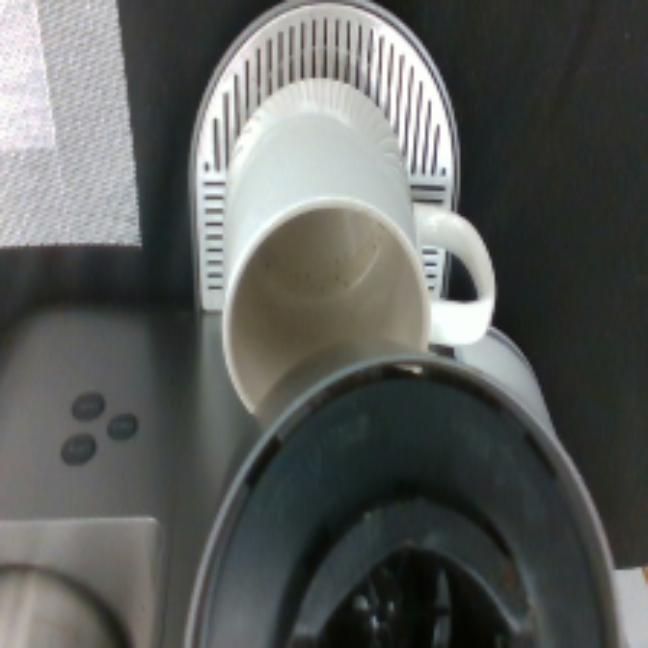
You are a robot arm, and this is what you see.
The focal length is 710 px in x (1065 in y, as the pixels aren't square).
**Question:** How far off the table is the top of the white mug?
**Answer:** Its top is 4.4 inches up.

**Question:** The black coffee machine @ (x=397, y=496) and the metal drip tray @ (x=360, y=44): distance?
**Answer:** About 9.1 inches, straight-line.

